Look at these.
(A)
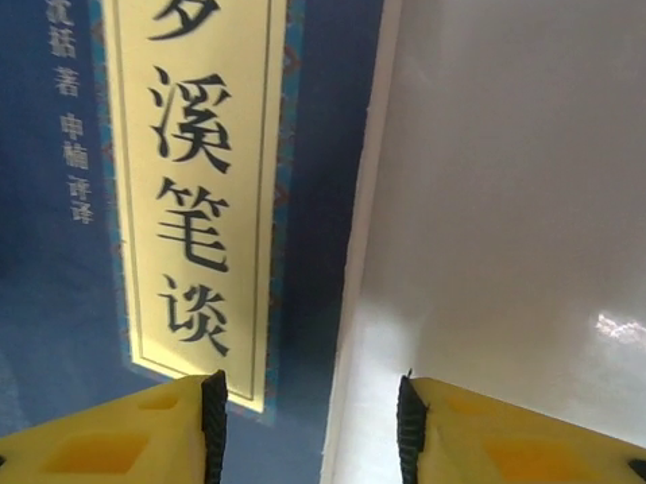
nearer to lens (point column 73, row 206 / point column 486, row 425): point column 486, row 425
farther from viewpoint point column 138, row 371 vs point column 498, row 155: point column 138, row 371
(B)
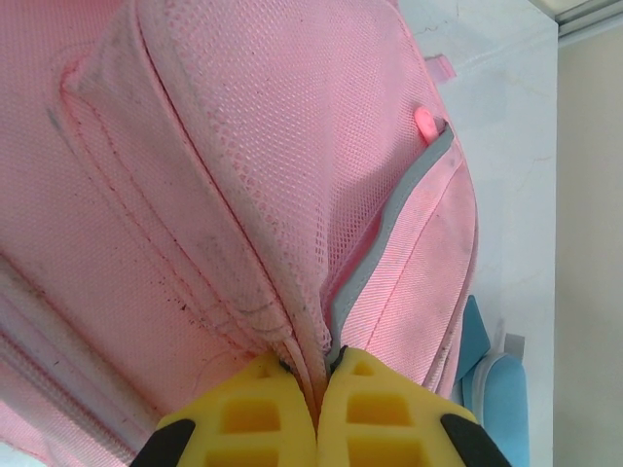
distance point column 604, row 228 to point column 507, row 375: 316 millimeters
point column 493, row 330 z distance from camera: 455 millimeters
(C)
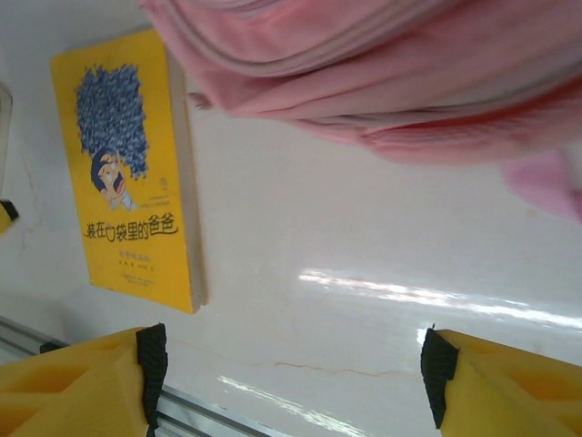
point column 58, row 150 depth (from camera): 347 millimeters
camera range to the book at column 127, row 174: 284 millimeters
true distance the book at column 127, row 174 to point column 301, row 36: 197 millimeters
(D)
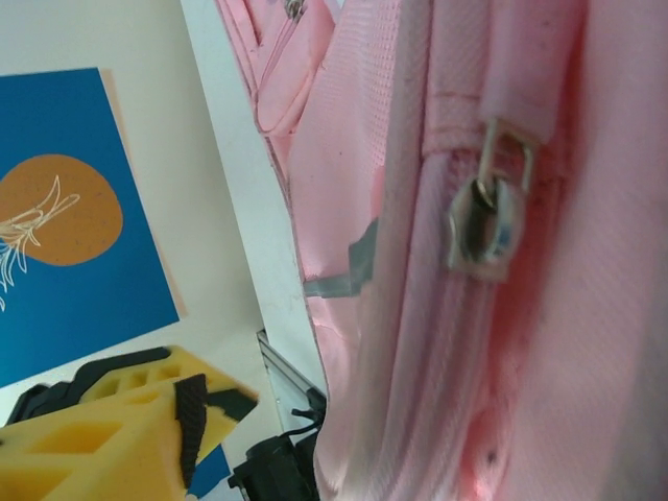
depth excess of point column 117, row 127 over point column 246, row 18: 201 millimeters
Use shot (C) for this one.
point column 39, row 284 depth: 429 millimeters
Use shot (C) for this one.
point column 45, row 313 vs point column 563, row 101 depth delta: 327 millimeters
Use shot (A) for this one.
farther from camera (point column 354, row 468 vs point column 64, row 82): point column 354, row 468
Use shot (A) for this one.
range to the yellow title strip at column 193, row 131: 86 millimeters
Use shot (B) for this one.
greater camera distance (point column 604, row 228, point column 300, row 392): point column 604, row 228
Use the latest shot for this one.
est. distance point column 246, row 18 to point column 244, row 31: 16 millimeters
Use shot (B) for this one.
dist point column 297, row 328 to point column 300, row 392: 15 millimeters
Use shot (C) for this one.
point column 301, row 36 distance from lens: 145 millimeters
